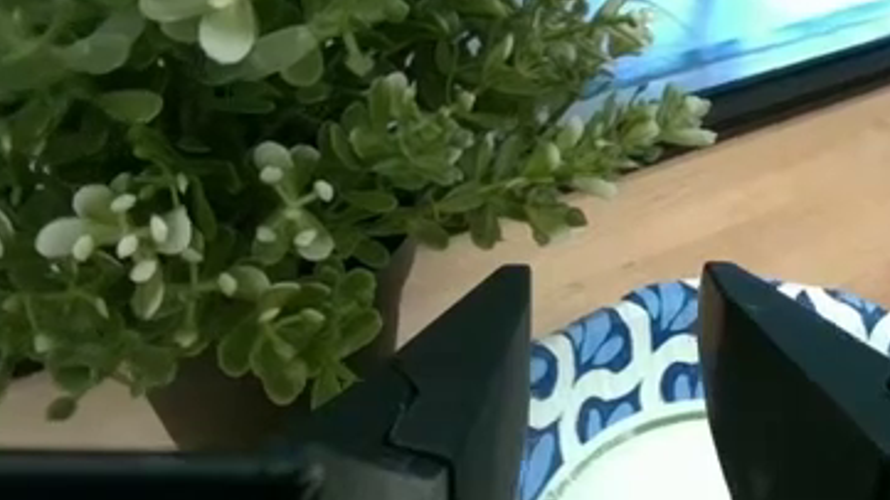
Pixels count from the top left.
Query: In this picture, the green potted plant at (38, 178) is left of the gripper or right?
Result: Left for the green potted plant at (38, 178).
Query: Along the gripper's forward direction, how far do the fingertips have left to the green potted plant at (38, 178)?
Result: Roughly 0.5 inches.
